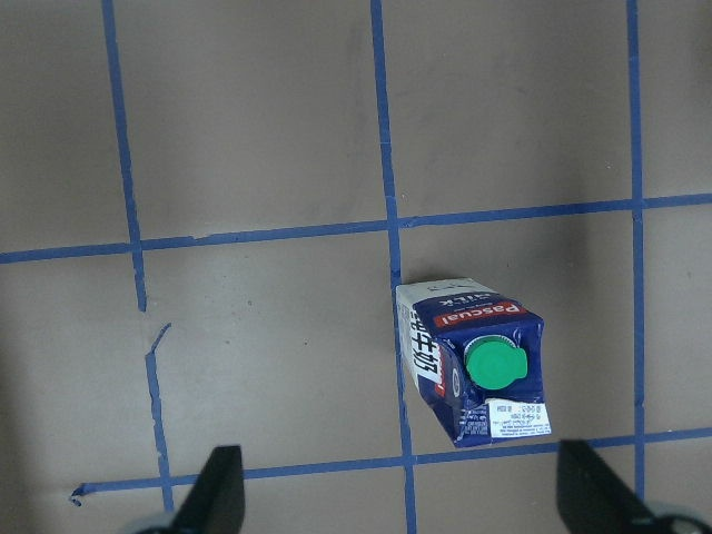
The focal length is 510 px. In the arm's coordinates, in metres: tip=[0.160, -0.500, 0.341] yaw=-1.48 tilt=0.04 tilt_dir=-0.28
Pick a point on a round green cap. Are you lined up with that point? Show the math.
Round green cap: pixel (495, 362)
Going straight down, the gripper lands at: (367, 306)
Error right in the image ≈ 0.072 m
Error up in the image ≈ -0.010 m
Image right, in the arm's axes = (cos(yaw), sin(yaw)) = (cos(-1.48), sin(-1.48)) = (0.091, -0.996)
Image up, in the arm's axes = (-sin(yaw), cos(yaw)) = (0.996, 0.091)
Move = error right × image right + error up × image up = 0.072 × (0.091, -0.996) + (-0.010) × (0.996, 0.091) = (-0.003, -0.073) m
Target = tip + move = (0.160, -0.500) + (-0.003, -0.073) = (0.157, -0.573) m
Distance to move = √((-0.003)² + (-0.073)²) = 0.073 m
Lined up (within 0.02 m)? 0.073 ≥ 0.02, so no
